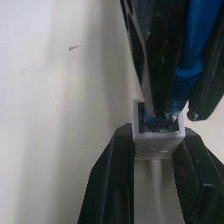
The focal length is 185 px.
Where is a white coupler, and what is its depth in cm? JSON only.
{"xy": [157, 140], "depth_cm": 7.4}
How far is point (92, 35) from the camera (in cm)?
13.7
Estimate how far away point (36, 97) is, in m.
0.11
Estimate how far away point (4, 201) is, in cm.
8.9
